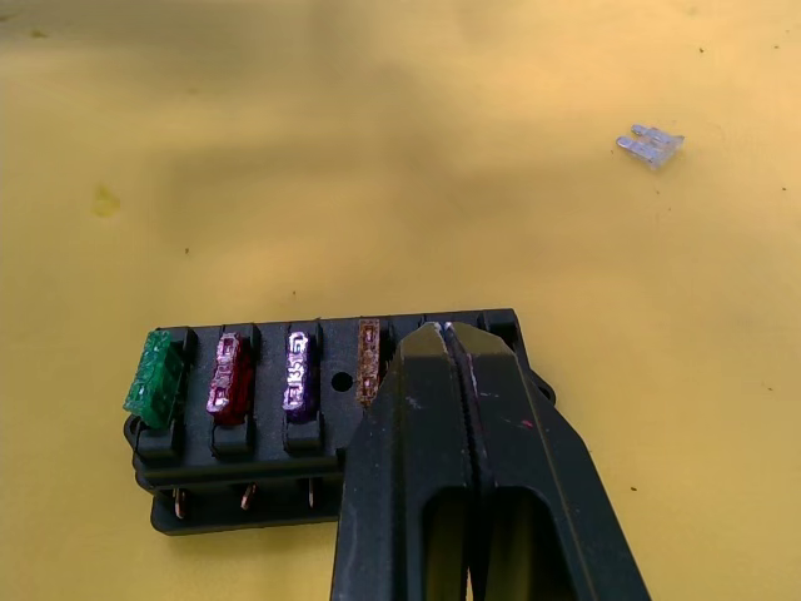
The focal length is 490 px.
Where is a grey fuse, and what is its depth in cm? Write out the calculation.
Position in the image: (651, 147)
Edges: (618, 136), (675, 155)
Span in the image = sqrt((675 - 618)^2 + (155 - 136)^2) = 60 px
True span: about 2.2 cm
Distance = focal length * true span / span in the image = 490 * 2.2 / 60 = 18.0 cm
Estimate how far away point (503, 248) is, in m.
0.167
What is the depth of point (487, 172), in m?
0.184
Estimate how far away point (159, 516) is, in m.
0.113
